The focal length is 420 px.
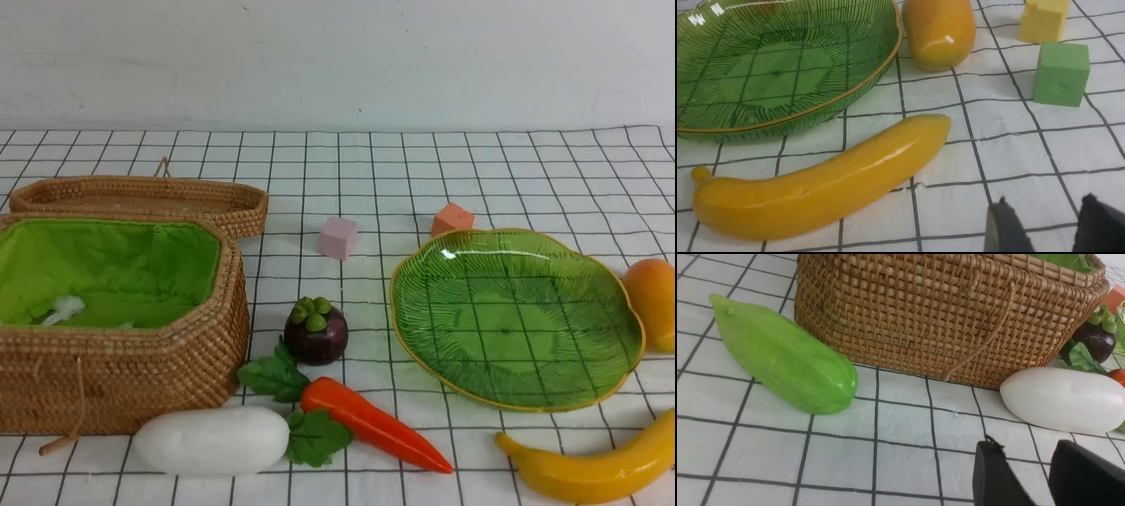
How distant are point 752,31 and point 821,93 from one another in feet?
0.470

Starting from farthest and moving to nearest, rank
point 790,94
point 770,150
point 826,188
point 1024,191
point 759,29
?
1. point 759,29
2. point 790,94
3. point 770,150
4. point 1024,191
5. point 826,188

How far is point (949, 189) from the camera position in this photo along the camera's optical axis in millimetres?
276

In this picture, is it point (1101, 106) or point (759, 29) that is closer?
point (1101, 106)

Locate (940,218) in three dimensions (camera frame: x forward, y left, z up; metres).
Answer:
(0.260, -0.025, -0.057)

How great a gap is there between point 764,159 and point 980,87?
0.183 metres

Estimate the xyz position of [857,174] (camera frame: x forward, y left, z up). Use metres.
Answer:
(0.250, 0.026, -0.029)

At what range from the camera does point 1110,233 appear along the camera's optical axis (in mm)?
94

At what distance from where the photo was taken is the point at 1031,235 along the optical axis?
0.246m

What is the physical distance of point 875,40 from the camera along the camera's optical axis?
408mm

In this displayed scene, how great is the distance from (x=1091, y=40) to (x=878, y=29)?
0.196 meters

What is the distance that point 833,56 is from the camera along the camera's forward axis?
410mm

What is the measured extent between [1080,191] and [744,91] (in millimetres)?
287

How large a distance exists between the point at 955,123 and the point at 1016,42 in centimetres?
12.9

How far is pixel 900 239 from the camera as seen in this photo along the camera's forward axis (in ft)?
0.821

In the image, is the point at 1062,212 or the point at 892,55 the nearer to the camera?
the point at 1062,212

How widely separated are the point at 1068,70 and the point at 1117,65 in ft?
0.269

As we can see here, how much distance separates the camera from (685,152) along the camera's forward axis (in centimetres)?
32.2

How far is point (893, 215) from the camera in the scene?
26.4 cm

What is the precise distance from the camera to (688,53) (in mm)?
420

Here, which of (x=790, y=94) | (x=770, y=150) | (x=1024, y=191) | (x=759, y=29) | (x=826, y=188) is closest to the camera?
(x=826, y=188)

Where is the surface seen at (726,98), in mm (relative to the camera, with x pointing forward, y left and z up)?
(371, 156, 24)

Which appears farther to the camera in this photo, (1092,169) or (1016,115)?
(1016,115)
